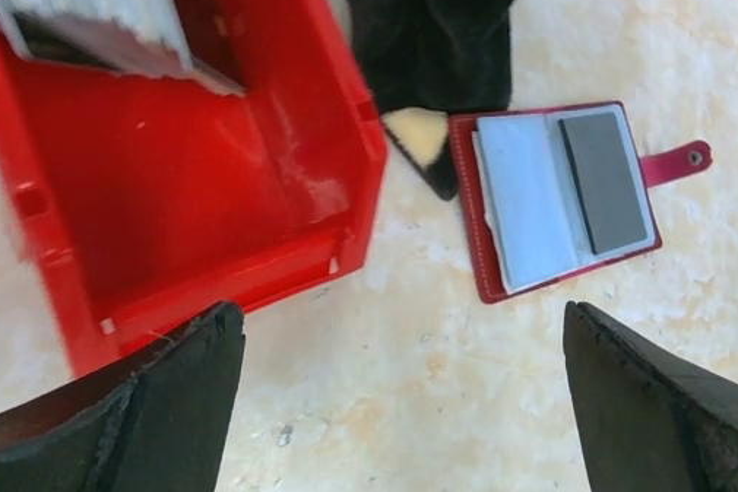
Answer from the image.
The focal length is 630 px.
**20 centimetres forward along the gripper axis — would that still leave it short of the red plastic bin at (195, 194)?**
No

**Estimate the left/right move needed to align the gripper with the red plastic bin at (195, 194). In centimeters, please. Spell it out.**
Left by nine centimetres

